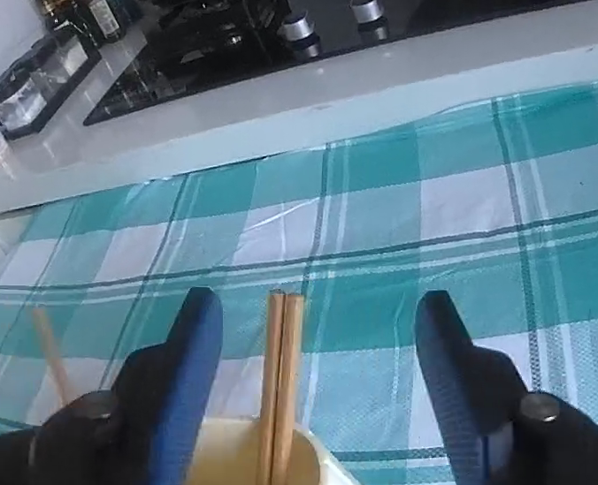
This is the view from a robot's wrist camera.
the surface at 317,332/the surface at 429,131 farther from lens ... surface at 429,131
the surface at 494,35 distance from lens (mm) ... 495
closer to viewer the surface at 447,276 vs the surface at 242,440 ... surface at 242,440
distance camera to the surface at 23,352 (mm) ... 508
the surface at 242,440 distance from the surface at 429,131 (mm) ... 371
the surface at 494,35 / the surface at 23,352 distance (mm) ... 583
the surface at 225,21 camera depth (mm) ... 728
